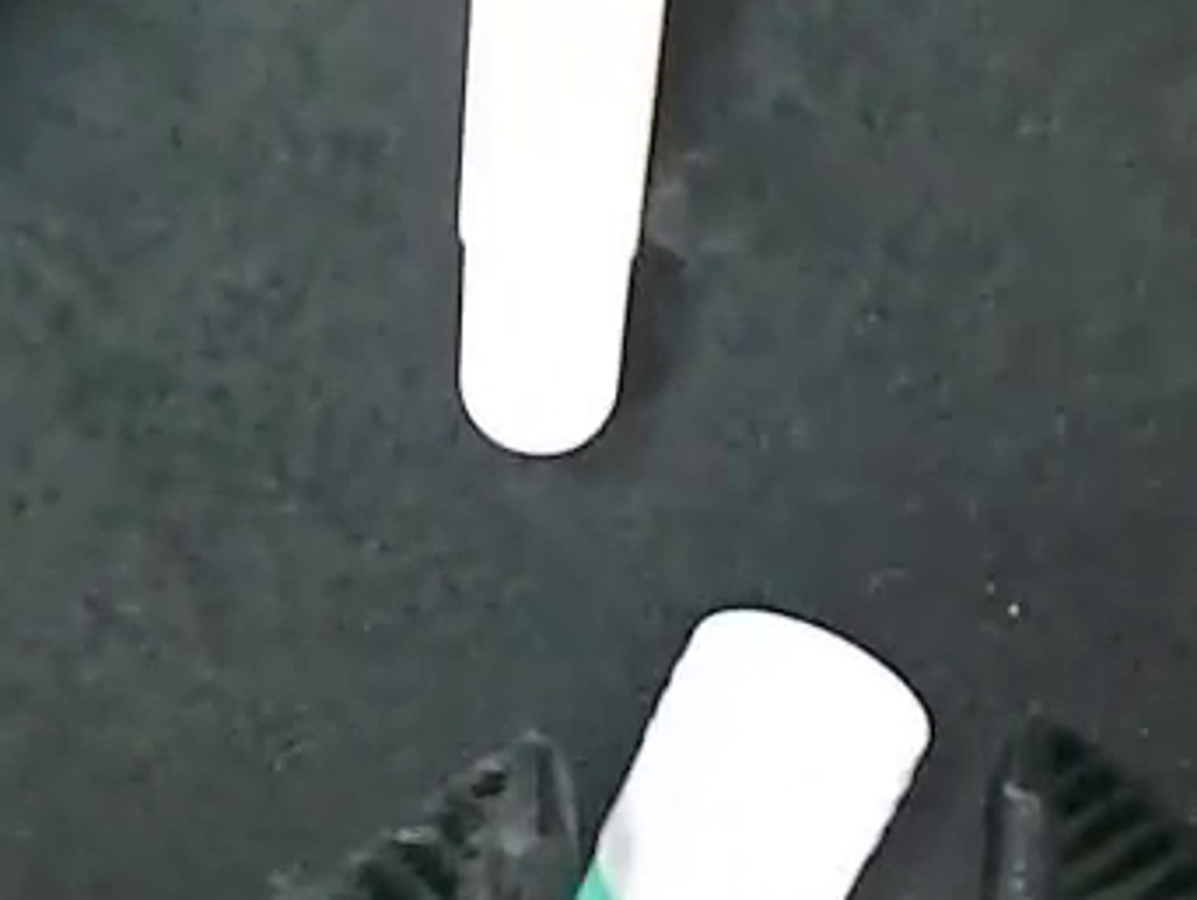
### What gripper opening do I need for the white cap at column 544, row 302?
0.4in

